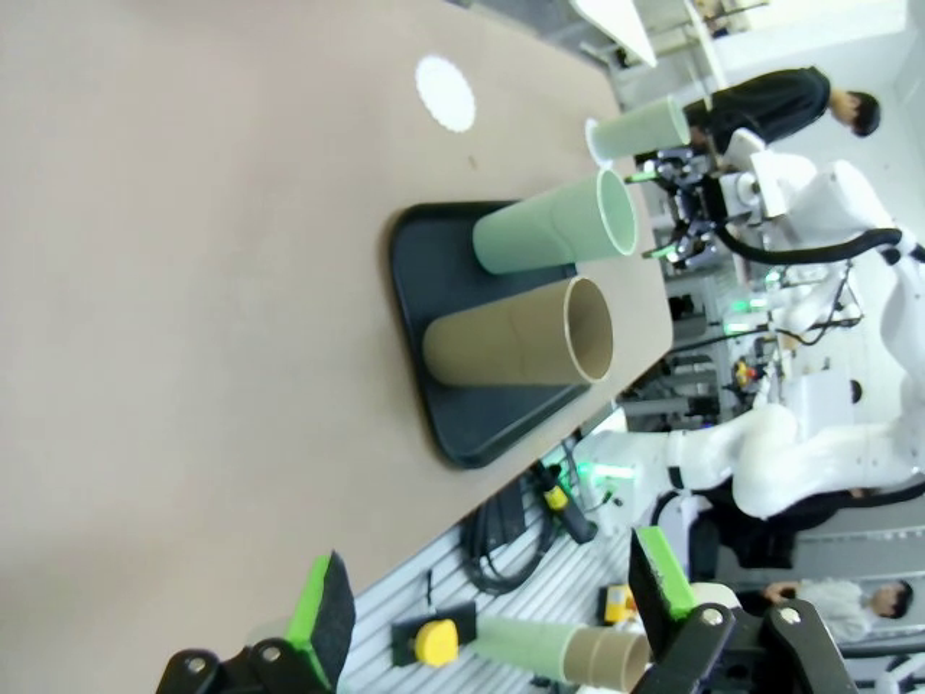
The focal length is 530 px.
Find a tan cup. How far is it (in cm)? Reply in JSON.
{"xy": [547, 336], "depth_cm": 38.5}
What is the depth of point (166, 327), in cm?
30.9
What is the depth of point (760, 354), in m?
2.379
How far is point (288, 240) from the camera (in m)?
0.389
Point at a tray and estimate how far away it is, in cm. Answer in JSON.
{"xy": [438, 275], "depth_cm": 51.4}
